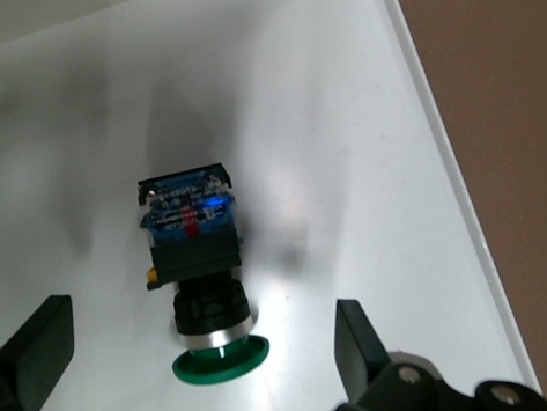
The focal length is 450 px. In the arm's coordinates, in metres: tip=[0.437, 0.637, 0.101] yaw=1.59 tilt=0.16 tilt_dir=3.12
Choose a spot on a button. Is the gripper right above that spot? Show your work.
Button: pixel (198, 262)
Going straight down, the gripper lands at: (208, 308)
Gap right in the picture ≈ -0.004 m
Gap up in the picture ≈ 0.016 m
Picture right, in the arm's axes = (cos(yaw), sin(yaw)) = (cos(1.59), sin(1.59)) = (-0.019, 1.000)
Picture up, in the arm's axes = (-sin(yaw), cos(yaw)) = (-1.000, -0.019)
Move = gap right × picture right + gap up × picture up = -0.004 × (-0.019, 1.000) + 0.016 × (-1.000, -0.019) = (-0.016, -0.004) m
New position = tip + move = (0.437, 0.637) + (-0.016, -0.004) = (0.421, 0.633) m
Distance to move = √((-0.016)² + (-0.004)²) = 0.016 m
Lined up (within 0.02 m)? 0.016 < 0.02, so yes
